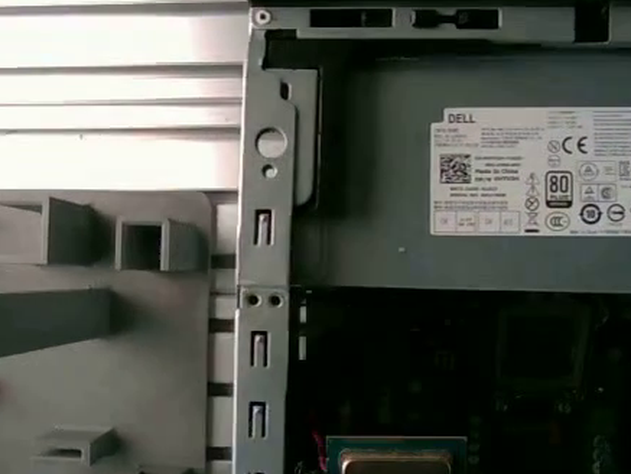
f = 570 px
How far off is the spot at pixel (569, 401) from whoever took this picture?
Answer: 30.8cm.
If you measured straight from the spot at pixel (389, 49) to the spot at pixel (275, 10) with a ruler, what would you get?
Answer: 3.9cm.
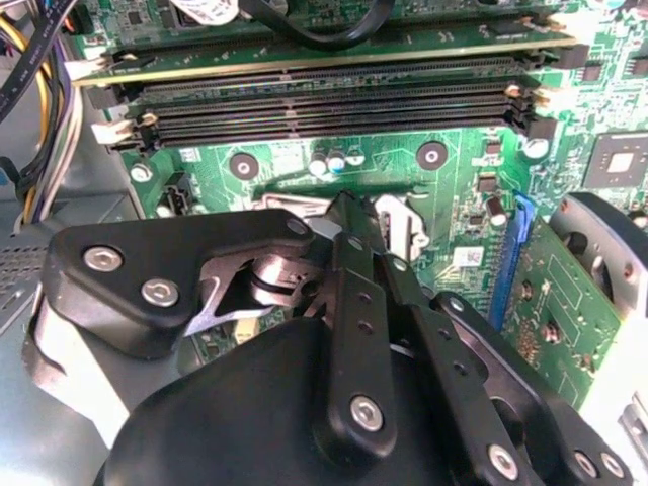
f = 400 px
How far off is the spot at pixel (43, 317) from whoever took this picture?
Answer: 7.2cm.
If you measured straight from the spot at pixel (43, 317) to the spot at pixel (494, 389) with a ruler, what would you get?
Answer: 10.2cm.
